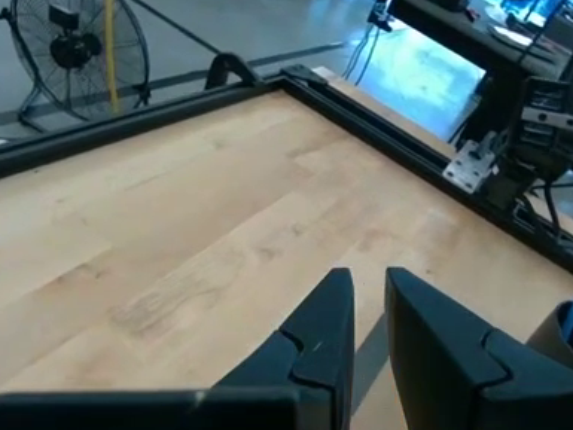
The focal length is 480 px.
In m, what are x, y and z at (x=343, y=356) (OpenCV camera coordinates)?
(0.008, 0.020, 0.069)

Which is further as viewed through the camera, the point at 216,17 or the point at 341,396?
the point at 216,17

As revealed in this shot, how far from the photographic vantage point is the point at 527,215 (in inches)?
25.95

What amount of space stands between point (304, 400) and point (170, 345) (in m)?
0.339

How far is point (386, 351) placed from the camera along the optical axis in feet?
1.370

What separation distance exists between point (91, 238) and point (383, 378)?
265 millimetres

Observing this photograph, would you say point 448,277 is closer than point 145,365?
No

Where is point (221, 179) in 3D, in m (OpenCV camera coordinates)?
(-0.069, -0.039, 0.525)

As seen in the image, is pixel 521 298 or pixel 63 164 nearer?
pixel 63 164

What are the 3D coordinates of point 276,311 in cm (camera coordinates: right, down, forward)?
(-0.8, 8.1, 41.2)

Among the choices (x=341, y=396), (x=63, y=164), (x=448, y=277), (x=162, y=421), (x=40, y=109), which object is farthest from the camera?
(x=40, y=109)

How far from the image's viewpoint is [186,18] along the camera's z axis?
10.787 ft

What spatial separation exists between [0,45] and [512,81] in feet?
7.391

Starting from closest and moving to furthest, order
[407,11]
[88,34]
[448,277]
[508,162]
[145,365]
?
1. [145,365]
2. [448,277]
3. [508,162]
4. [407,11]
5. [88,34]

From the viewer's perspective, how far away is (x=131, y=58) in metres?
1.685

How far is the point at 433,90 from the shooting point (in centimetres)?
342.1

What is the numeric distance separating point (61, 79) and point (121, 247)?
166.5 cm

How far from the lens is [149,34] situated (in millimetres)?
2907

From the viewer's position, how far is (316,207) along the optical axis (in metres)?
0.546

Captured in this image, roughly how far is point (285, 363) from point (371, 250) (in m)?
0.464

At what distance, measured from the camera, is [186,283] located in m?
0.403

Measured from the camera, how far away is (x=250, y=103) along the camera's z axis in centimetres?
68.4

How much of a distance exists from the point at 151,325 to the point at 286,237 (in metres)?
0.171
